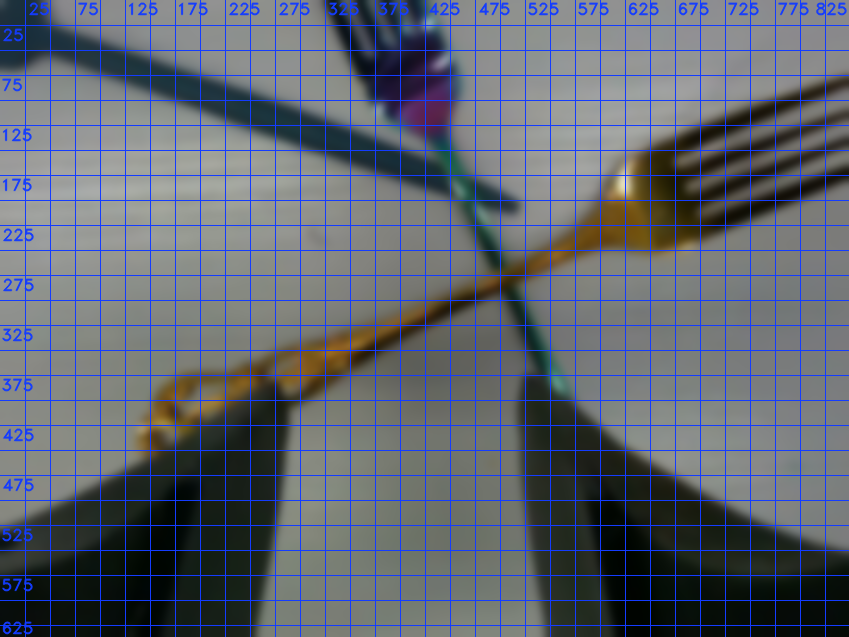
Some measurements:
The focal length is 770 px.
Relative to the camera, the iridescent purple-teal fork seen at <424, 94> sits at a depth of 19.8 centimeters.
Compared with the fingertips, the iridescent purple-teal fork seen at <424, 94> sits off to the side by 0.4 centimeters to the right.
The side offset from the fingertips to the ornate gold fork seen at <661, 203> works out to 6.6 centimeters to the right.
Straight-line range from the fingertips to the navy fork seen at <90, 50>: 12.7 centimeters.
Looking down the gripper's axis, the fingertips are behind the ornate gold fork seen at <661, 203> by 6.6 centimeters.
